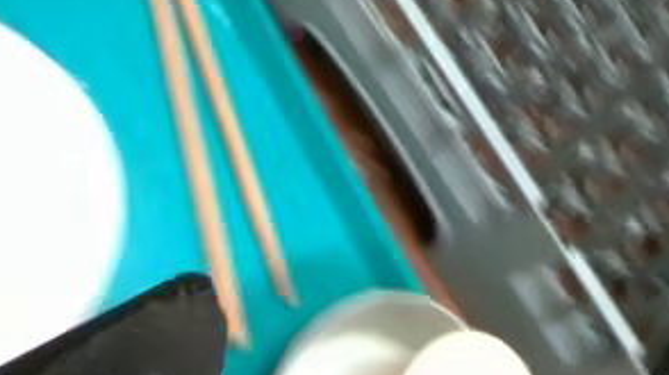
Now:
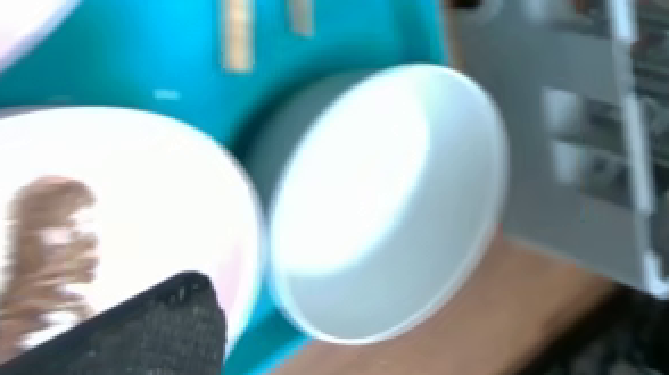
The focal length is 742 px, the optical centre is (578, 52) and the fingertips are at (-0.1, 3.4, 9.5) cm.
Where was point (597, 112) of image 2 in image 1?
[559, 284]
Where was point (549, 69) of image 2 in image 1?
[507, 262]
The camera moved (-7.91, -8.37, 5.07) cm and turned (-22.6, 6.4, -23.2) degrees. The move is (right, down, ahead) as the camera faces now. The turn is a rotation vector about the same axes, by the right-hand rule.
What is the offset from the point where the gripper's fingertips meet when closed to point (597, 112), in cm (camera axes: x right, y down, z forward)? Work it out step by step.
Same point in image 1: (559, 284)
Lens distortion: small
Corrected for the turn = (559, 284) rotated by (22.6, -6.4, 23.2) degrees = (449, -50)
Parallax in y = -50 - 112 = -162 px
Pixels from centre = -50 - 52 = -102 px
Depth = (focal length * move down - pixels from centre * move ahead) / parallax = (742 * (-8.37) - (-102) * 5.07) / (-162) = (-6210.54 - (-517.14)) / (-162) = -5693.4 / (-162) = 35.1 cm
Right of the camera = (x - centre x) * depth / focal length = (597 - 578) * 35.1 / 742 = 0.9 cm
Down from the camera = (y - centre y) * depth / focal length = (112 - 52) * 35.1 / 742 = 2.8 cm
Offset = (right, down, depth) - fingertips = (0.9, 2.8, 35.1) - (-0.1, 3.4, 9.5) = (1.0, -0.6, 25.6) cm
Is that point where the fingertips would close? no
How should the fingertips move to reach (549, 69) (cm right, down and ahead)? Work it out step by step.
Same point in image 1: (507, 262)
Lens distortion: small
Corrected for the turn = (507, 262) rotated by (22.6, -6.4, 23.2) degrees = (407, -89)
Parallax in y = -89 - 69 = -158 px
Pixels from centre = -89 - 52 = -141 px
Depth = (focal length * move down - pixels from centre * move ahead) / parallax = (742 * (-8.37) - (-141) * 5.07) / (-158) = (-6210.54 - (-714.87)) / (-158) = -5495.67 / (-158) = 34.8 cm
Right of the camera = (x - centre x) * depth / focal length = (549 - 578) * 34.8 / 742 = -1.4 cm
Down from the camera = (y - centre y) * depth / focal length = (69 - 52) * 34.8 / 742 = 0.8 cm
Offset = (right, down, depth) - fingertips = (-1.4, 0.8, 34.8) - (-0.1, 3.4, 9.5) = (-1.3, -2.6, 25.3) cm
Is that point where the fingertips would close? no
